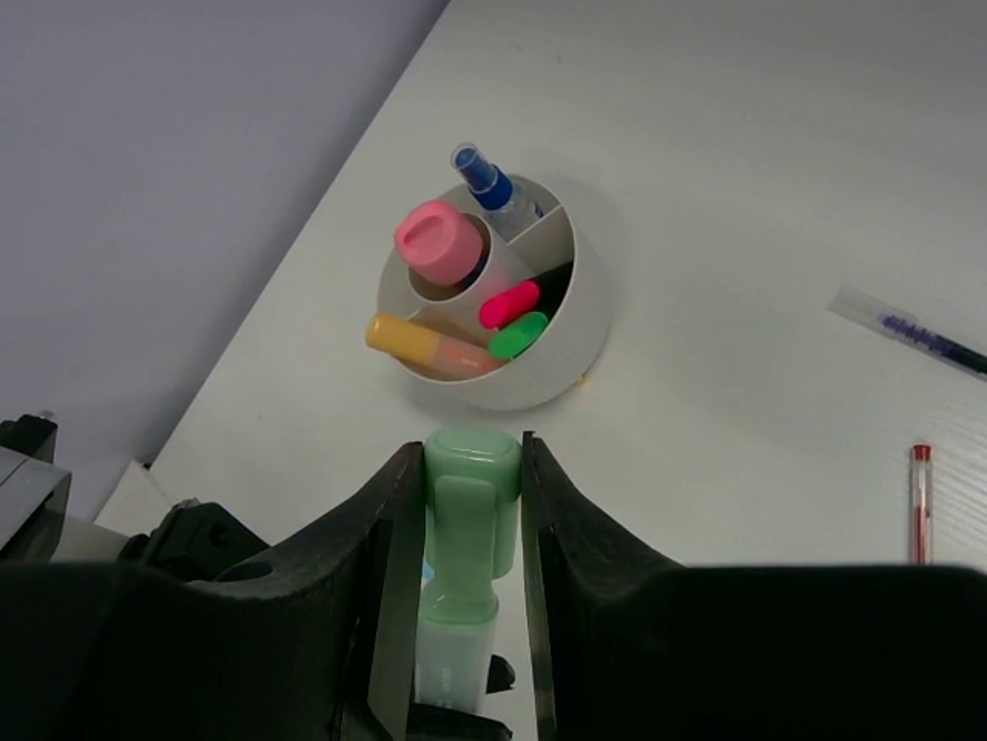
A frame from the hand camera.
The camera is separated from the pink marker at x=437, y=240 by 33.4 cm.
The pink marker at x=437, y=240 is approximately 4.7 cm in width.
